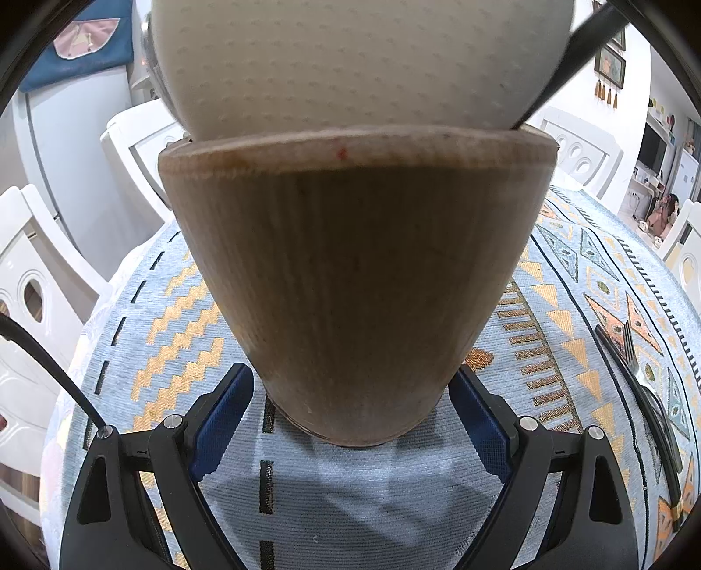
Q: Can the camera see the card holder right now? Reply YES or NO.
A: NO
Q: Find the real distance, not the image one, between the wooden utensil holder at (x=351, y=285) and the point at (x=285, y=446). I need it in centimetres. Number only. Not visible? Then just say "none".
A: 10.0
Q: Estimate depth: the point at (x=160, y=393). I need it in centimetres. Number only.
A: 12.3
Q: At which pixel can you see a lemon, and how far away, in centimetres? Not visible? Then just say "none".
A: none
